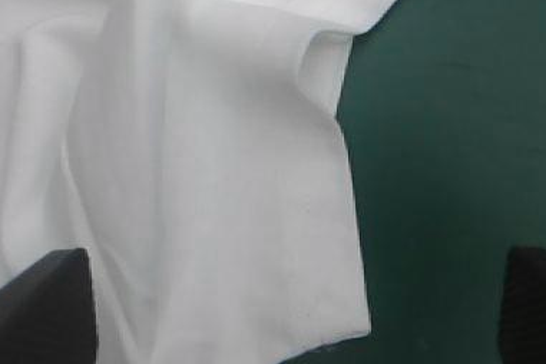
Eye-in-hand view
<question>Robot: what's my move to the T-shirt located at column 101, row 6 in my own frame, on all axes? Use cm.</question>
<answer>I'd say 6.4 cm left, 2.2 cm up and 13.5 cm forward.</answer>
